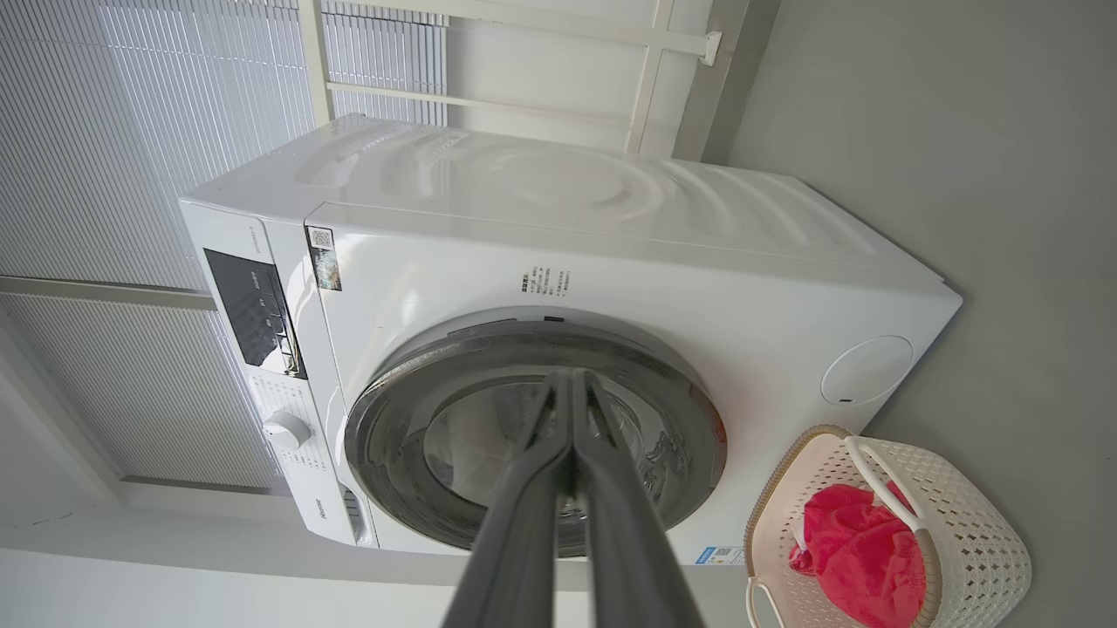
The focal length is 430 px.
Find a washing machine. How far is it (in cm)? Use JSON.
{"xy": [611, 262], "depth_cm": 40.1}
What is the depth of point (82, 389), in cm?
147.1
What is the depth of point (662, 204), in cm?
51.5
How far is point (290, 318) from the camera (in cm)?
41.6
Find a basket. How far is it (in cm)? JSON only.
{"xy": [977, 523], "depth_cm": 32.3}
